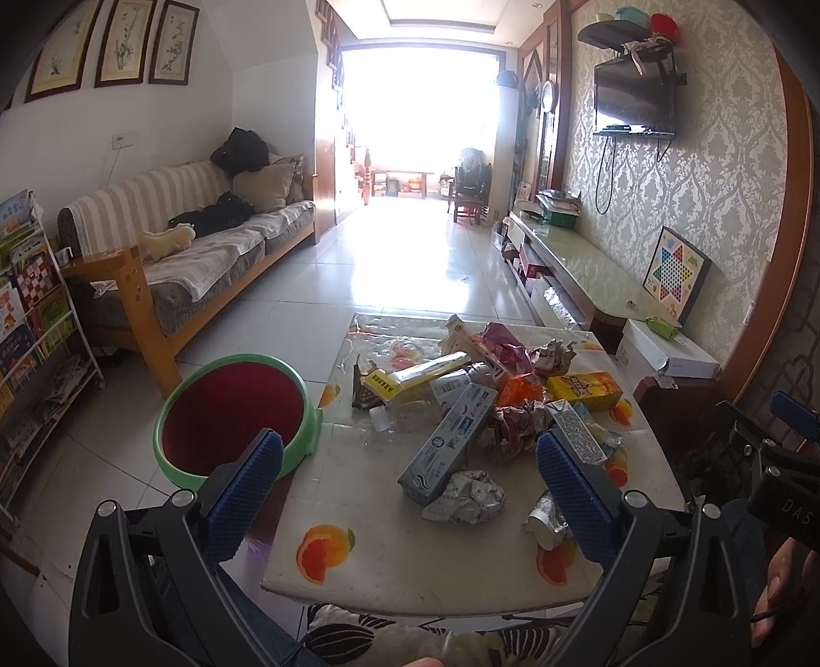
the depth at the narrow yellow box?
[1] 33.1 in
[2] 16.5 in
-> [2] 16.5 in
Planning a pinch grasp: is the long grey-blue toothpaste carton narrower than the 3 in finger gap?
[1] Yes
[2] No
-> [1] Yes
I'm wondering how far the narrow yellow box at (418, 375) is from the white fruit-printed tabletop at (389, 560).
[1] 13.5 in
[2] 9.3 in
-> [2] 9.3 in
